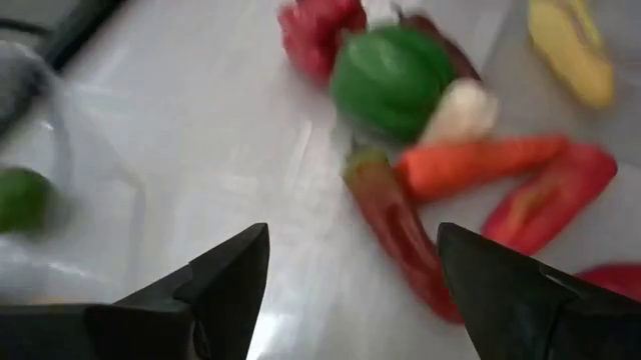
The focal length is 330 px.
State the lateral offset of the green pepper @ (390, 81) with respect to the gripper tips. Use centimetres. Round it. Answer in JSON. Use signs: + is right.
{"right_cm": 3}
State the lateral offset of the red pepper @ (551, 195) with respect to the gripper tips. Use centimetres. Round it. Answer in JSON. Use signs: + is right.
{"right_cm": 14}
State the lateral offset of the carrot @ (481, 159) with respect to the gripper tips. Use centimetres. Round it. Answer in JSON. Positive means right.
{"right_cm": 10}
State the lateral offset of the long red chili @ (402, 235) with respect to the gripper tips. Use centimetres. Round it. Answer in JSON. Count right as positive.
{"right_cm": 4}
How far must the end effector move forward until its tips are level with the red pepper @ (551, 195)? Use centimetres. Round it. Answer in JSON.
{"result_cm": 10}
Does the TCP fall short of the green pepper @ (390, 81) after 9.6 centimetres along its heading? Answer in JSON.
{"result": true}
